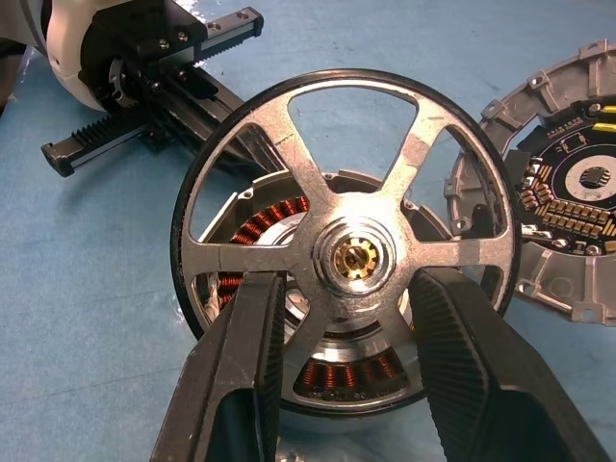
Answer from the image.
Question: camera to point (255, 423) distance pls
Answer in cm.
Answer: 6.1 cm

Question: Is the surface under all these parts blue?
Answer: Yes, the parts are resting on a blue surface.

Question: please estimate depth for point (22, 206)
Answer in cm.
Answer: 17.5 cm

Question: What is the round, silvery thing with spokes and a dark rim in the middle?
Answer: It is a spoked metal wheel with a small brass-coloured piece at its hub.

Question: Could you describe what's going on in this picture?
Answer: Two dark gripper fingers reach toward a spoked metal wheel in front of copper windings on a blue work surface, with a circuit board in a metal casing to the right and another robotic gripper at the upper left.

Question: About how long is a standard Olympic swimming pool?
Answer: 50 metres

Question: Next, the distance between the spot @ (350, 256) and the spot @ (559, 211). Answer in cm.
Answer: 8.3 cm

Question: depth of the spot @ (559, 211)
Answer in cm.
Answer: 12.6 cm

